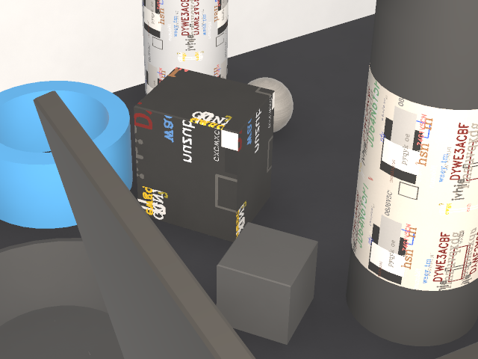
From where the picture was taken, the spot at pixel <68, 350> is about 547 mm away.
The estimated depth of the box located at <204, 152> from the camera is 603 mm.
The segment joining the spot at pixel <174, 220> and the spot at pixel <462, 10> has a length of 256 mm.
Comparing how far the spot at pixel <186, 21> and the block located at <267, 282> are from the camera, the nearer is the block located at <267, 282>.
The depth of the spot at pixel <174, 220> is 642 mm.
As far as I can tell, the spot at pixel <249, 303> is 553 mm from the camera.
